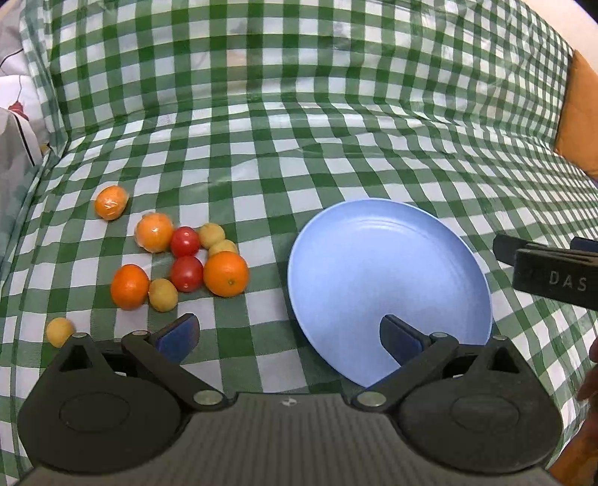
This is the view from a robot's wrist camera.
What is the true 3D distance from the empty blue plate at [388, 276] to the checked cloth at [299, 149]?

20.3 centimetres

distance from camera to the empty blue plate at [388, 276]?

24.6 centimetres

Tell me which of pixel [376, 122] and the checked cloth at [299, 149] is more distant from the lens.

Pixel [376, 122]

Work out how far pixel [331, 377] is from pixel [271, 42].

47.2 centimetres

